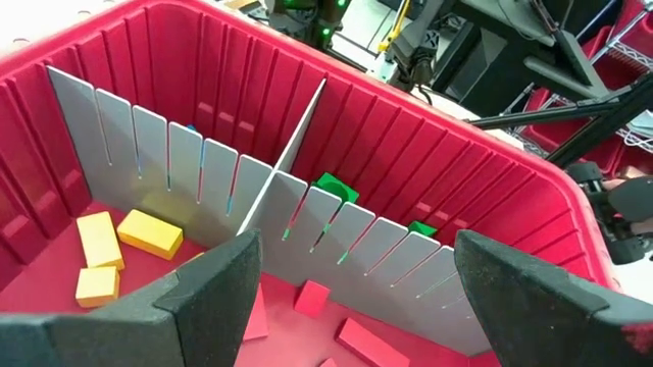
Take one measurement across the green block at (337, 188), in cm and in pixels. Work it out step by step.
True span ≈ 6.0 cm
Endpoints: (320, 178), (355, 200)
Span in the image = √((355 − 320)² + (200 − 178)²) = 41 px
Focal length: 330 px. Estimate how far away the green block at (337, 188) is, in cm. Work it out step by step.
Distance from the camera = focal length × true span / span in the image = 330 × 6.0 / 41 = 48.3 cm
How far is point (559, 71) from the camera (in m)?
1.105
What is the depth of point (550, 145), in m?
2.003
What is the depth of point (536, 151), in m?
2.078
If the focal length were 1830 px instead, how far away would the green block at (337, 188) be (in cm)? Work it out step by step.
Distance from the camera = focal length × true span / span in the image = 1830 × 6.0 / 41 = 267.8 cm
